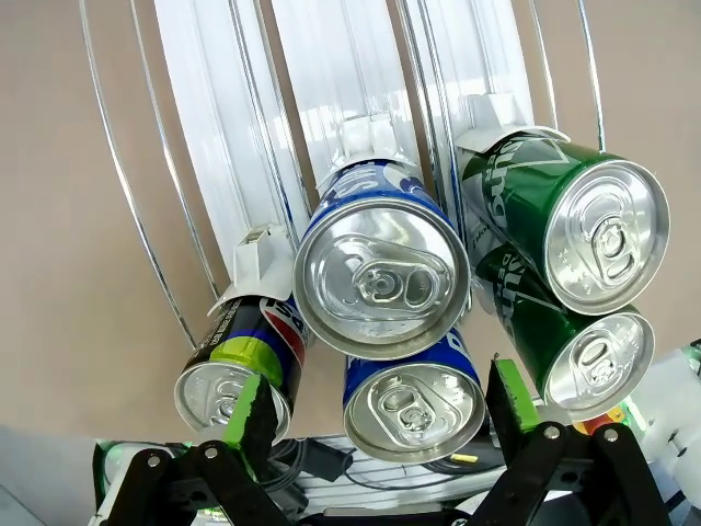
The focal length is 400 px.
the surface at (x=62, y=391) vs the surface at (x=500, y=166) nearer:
the surface at (x=500, y=166)
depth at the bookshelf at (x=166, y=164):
can't see any bookshelf
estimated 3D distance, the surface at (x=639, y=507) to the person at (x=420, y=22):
no person in this image
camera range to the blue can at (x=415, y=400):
12.7 cm
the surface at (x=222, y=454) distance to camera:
9.4 cm
